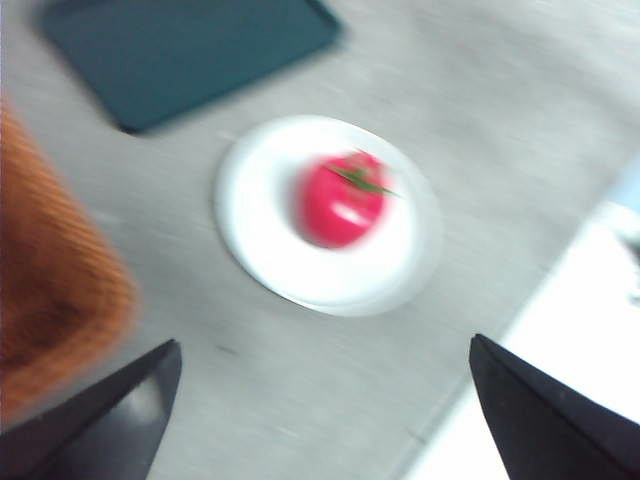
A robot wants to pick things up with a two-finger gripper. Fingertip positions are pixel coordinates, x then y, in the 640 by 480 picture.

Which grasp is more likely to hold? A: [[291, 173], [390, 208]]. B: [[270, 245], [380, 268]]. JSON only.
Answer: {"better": "A", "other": "misses"}

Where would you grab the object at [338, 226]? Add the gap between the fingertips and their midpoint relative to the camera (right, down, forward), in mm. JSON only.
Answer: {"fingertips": [[294, 175], [382, 238]], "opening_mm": 90, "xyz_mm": [9, -28, 374]}

